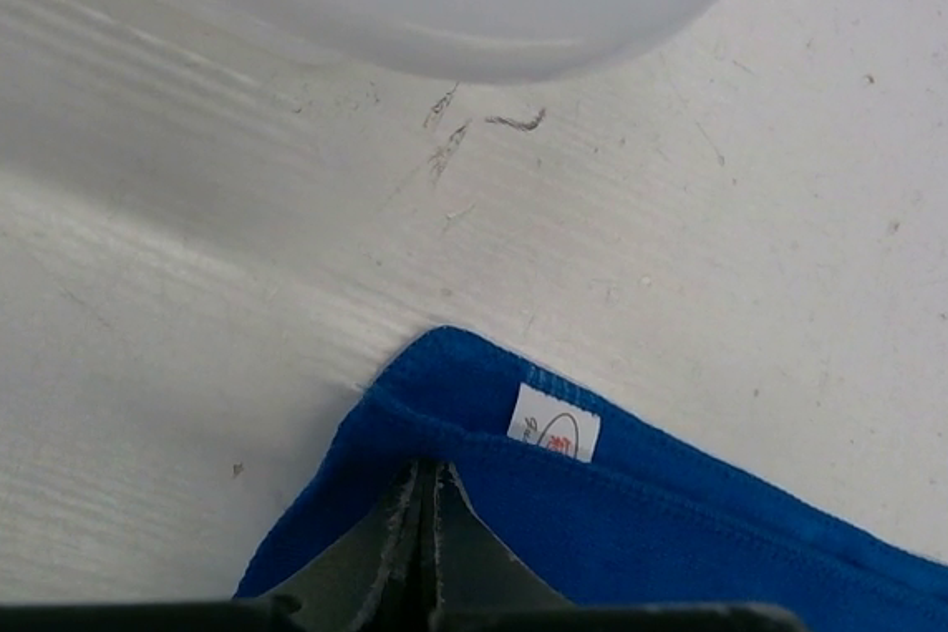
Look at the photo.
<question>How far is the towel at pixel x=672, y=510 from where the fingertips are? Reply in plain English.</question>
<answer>Distance from the fingertips to the towel at pixel x=672, y=510: 0.071 metres.</answer>
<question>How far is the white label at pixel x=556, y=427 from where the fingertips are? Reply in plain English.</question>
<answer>Distance from the fingertips to the white label at pixel x=556, y=427: 0.037 metres.</answer>
